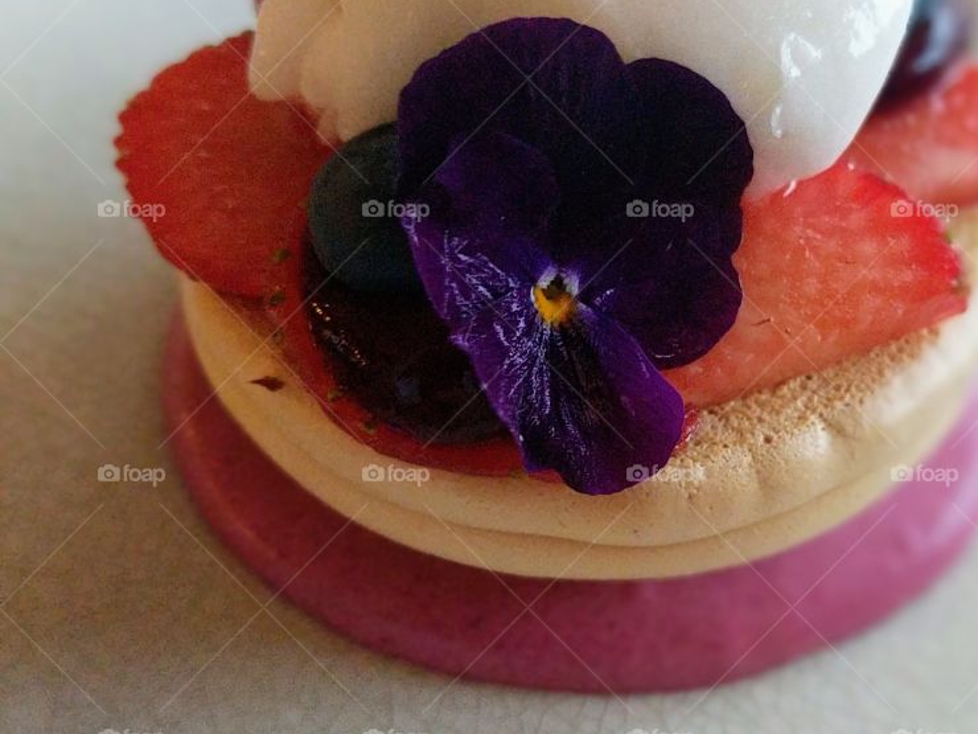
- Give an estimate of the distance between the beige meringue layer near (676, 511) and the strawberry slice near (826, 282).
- 25 mm.
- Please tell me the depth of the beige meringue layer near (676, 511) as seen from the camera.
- 193 mm.
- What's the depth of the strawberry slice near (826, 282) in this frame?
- 194 mm.
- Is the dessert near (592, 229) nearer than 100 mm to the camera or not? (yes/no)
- No.
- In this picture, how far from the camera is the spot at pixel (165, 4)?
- 254 mm.
